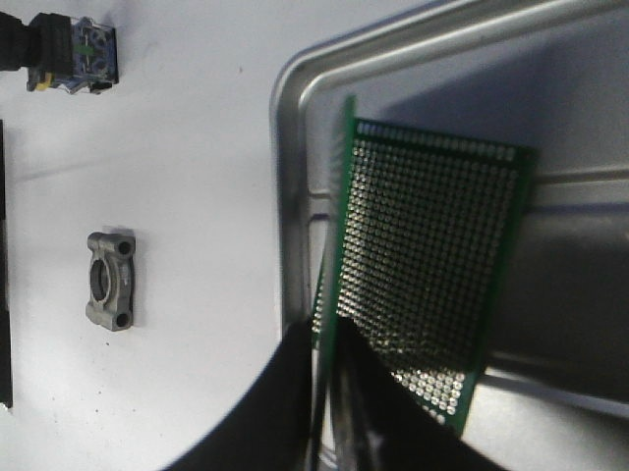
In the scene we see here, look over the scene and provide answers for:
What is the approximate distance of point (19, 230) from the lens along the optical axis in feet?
1.386

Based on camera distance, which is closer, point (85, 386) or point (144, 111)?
point (144, 111)

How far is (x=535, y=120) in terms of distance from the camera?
12.0cm

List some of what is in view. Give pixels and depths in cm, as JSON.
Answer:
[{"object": "silver-grey metal tray", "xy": [296, 147], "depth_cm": 17.5}, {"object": "green perforated circuit board", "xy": [432, 255], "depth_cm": 13.9}]

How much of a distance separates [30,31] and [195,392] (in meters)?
0.201

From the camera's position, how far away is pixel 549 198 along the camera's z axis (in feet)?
0.386

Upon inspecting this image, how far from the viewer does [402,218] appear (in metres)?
0.145

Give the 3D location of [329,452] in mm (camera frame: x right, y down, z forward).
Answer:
(6, 78, 165)

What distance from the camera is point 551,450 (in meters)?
0.119

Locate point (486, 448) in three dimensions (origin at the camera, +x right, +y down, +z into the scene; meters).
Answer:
(0.047, 0.060, 0.130)

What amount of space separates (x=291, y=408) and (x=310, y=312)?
0.089 m

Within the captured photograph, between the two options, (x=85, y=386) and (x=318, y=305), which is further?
(x=85, y=386)

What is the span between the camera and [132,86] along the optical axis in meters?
0.270

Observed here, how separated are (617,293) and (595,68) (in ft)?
0.167

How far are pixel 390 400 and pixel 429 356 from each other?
0.215 ft

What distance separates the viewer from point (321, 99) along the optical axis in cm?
16.8

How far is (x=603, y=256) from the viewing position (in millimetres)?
110

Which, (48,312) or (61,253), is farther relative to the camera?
(48,312)
